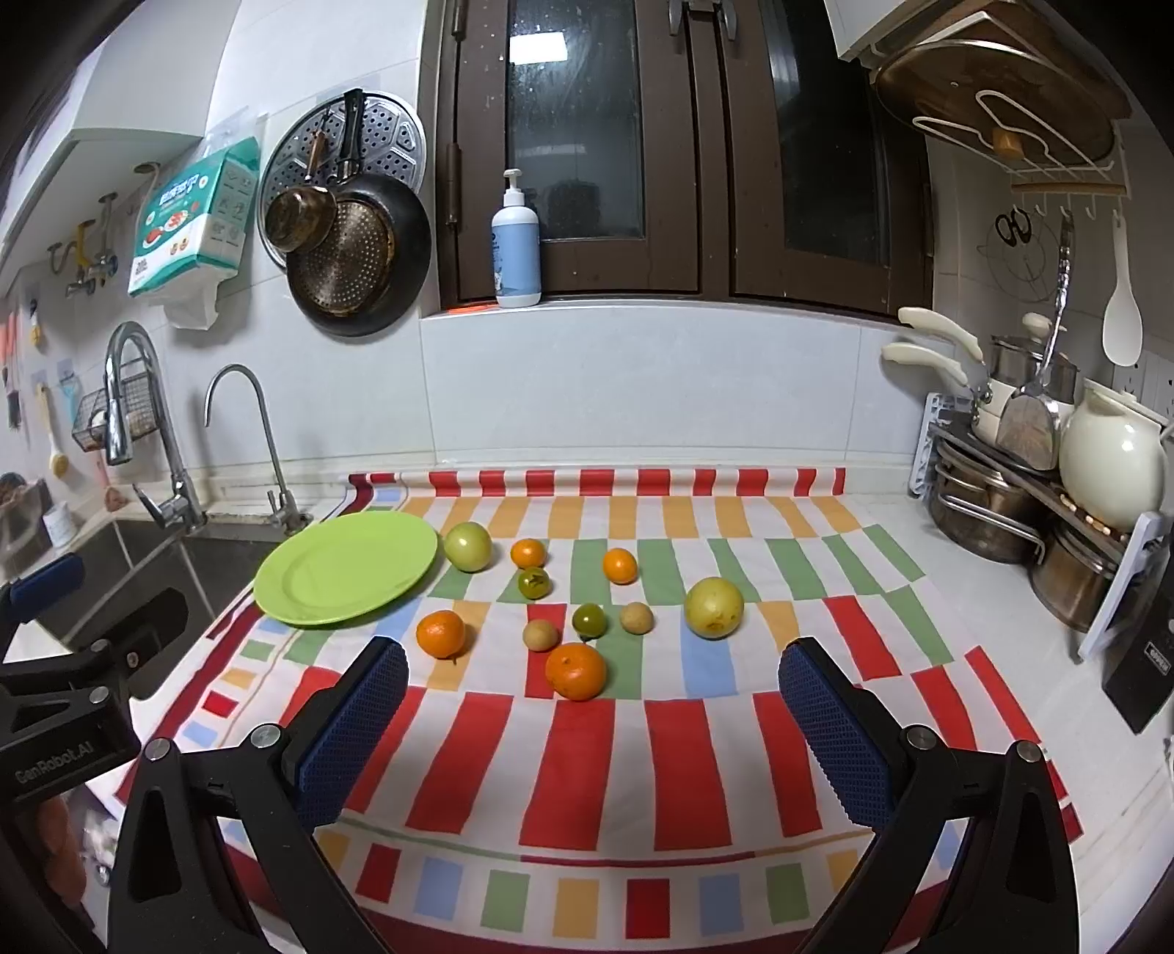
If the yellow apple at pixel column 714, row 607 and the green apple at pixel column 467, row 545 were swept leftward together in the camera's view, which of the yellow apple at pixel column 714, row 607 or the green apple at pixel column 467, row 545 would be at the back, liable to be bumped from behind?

the yellow apple

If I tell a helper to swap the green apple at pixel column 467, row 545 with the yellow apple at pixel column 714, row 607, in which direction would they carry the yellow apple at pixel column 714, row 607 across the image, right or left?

left

